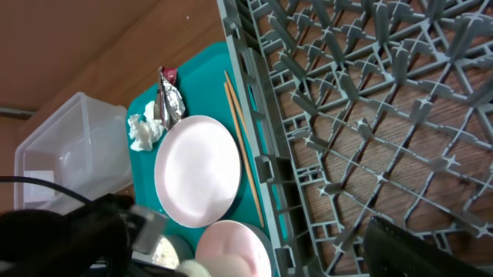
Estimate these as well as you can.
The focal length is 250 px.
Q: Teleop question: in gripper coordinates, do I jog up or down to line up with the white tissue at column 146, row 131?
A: down
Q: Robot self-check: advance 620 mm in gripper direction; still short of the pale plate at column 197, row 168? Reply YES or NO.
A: NO
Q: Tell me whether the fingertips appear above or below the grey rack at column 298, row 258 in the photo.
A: above
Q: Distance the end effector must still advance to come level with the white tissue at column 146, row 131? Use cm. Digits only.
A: 37.0
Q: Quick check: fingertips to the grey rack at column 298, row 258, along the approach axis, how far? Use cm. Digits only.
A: 11.6
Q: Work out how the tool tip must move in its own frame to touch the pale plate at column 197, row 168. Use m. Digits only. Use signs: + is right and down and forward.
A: -0.084, +0.160, +0.305
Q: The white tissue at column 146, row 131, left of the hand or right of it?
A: left
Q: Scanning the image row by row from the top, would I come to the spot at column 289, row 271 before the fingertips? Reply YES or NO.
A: NO
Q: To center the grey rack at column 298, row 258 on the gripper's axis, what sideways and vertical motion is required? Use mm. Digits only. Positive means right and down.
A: +57, +156
